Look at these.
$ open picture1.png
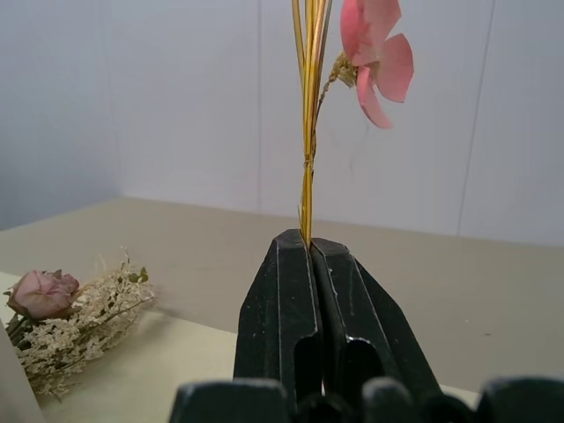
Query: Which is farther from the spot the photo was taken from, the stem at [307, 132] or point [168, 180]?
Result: point [168, 180]
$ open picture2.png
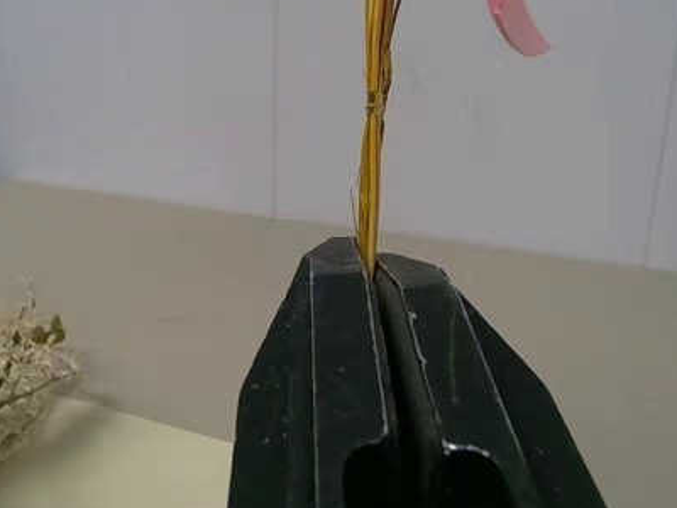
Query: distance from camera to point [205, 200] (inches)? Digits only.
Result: 31.2
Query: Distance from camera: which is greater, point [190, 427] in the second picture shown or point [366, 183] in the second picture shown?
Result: point [190, 427] in the second picture shown
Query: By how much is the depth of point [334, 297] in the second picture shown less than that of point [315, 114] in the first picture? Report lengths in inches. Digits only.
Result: 0.9
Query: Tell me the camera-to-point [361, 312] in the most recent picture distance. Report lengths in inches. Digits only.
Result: 2.9
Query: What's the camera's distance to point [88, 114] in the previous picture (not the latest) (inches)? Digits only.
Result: 32.1
